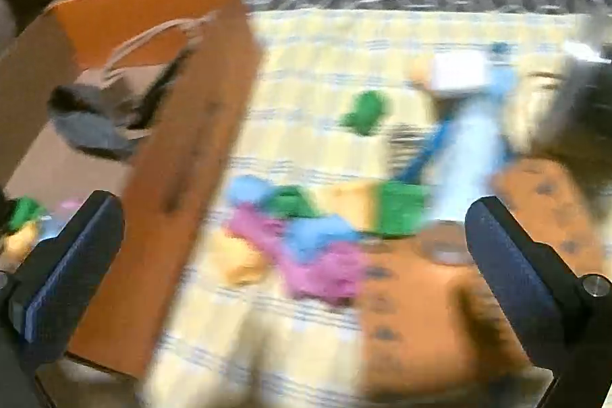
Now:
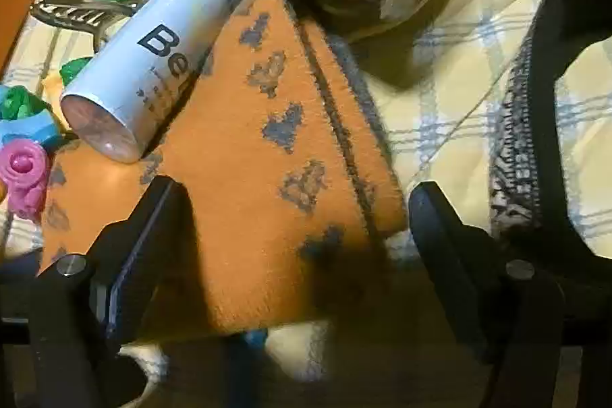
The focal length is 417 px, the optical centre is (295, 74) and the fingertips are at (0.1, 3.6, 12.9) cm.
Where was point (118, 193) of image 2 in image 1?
[450, 288]
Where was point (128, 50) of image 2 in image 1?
[465, 188]
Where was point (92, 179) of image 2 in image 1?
[426, 276]
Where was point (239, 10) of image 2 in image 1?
[525, 167]
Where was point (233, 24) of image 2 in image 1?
[525, 177]
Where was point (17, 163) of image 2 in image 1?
[341, 259]
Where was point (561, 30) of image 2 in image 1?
out of view
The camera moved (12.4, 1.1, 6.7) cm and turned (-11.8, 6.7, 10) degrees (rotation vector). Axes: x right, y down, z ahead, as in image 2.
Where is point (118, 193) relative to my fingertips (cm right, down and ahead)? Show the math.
Match in image 1: (450, 288)
Lens distortion: too large to triangulate
Depth ≈ 12.4 cm
Right of the camera ≈ -5.8 cm
Down from the camera ≈ 3.9 cm
From the fingertips = (right, down, depth) - fingertips = (-5.8, 3.9, 12.4) - (0.1, 3.6, 12.9) = (-5.9, 0.3, -0.5) cm
Between the fingers? no
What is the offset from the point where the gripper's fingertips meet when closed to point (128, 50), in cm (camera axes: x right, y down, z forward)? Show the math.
Match in image 1: (465, 188)
Lens distortion: too large to triangulate
Depth ≈ 13.0 cm
Right of the camera ≈ -5.5 cm
Down from the camera ≈ -0.8 cm
From the fingertips = (right, down, depth) - fingertips = (-5.5, -0.8, 13.0) - (0.1, 3.6, 12.9) = (-5.6, -4.4, 0.1) cm
Between the fingers? no
